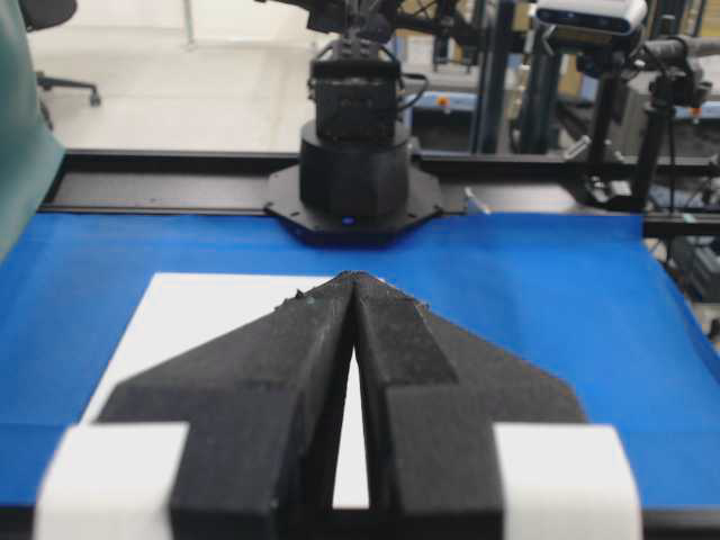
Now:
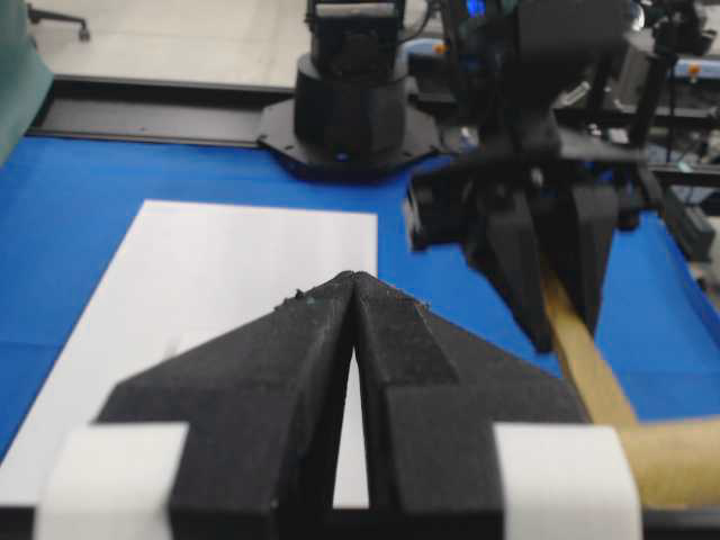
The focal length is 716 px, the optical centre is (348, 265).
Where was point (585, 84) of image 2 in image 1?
[585, 138]
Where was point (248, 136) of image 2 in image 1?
[255, 204]
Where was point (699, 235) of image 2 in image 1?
[710, 276]
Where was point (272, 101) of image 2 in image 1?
[278, 168]
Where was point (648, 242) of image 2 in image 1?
[656, 296]
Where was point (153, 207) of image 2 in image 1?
[163, 279]
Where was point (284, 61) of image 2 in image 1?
[291, 119]
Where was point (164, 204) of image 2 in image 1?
[174, 276]
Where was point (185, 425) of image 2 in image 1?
on the gripper
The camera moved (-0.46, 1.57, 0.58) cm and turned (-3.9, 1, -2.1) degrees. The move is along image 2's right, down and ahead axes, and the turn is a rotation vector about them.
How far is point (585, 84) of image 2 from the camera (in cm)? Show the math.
Same point in image 1: (585, 138)
Lens distortion: small
Without the rotation = (585, 138) rotated by (3.9, -1, 2.1) degrees = (580, 97)
Shift in y = 97 − 84 = 13 px
Pixels from centre = 97 − 265 = -168 px
Depth = (focal length × move down − pixels from centre × move ahead) ÷ shift = (716 × 1.57 − (-168) × 0.58) ÷ 13 = (1124.12 − (-97.44)) ÷ 13 = 1221.56 ÷ 13 = 94.0 cm
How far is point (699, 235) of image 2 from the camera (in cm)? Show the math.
Same point in image 1: (710, 276)
Lens distortion: small
Without the rotation = (710, 276) rotated by (3.9, -1, 2.1) degrees = (695, 240)
Shift in y = 240 − 235 = 5 px, too small to triangulate
Estimated depth ≈ 188.1 cm
